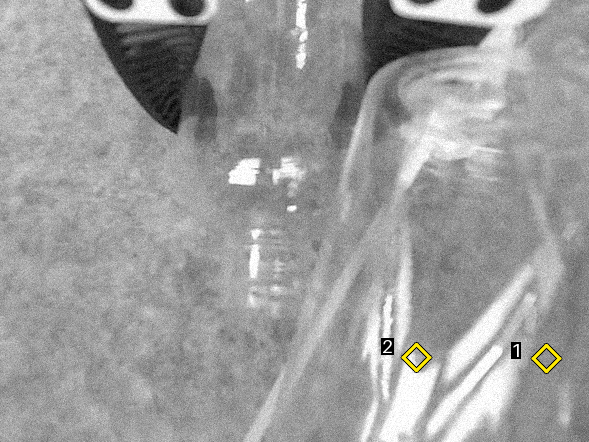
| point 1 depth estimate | 102 millimeters |
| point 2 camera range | 106 millimeters |
